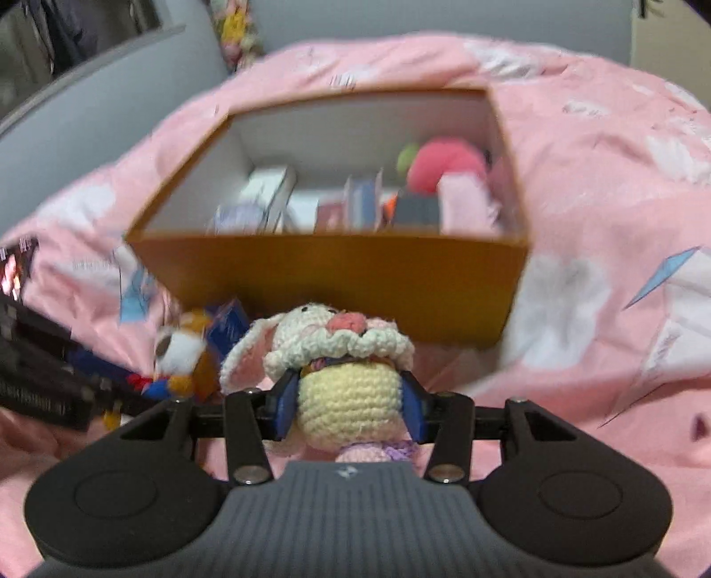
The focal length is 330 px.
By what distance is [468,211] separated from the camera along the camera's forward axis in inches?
7.93

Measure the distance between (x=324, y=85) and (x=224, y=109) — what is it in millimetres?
235

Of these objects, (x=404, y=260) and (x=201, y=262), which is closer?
(x=404, y=260)

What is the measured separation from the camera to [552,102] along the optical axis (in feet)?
1.585

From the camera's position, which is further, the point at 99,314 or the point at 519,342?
the point at 99,314

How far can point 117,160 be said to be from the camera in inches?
49.18

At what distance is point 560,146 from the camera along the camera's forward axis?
0.247 m

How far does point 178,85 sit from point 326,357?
210.5 cm

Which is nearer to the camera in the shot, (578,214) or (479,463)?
(479,463)

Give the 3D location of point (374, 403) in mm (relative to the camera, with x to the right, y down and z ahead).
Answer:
(9, 37, 116)

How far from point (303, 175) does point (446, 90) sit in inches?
8.32

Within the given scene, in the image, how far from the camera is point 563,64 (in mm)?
629

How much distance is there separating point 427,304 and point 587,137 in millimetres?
253

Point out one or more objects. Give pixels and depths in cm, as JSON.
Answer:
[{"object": "crocheted cream bunny", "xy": [337, 355], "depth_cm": 12.6}]

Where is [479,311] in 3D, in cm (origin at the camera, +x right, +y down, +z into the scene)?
(8.4, 0.8, 20.5)

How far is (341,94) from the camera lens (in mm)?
304

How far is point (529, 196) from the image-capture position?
0.246 metres

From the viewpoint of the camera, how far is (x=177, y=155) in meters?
0.362
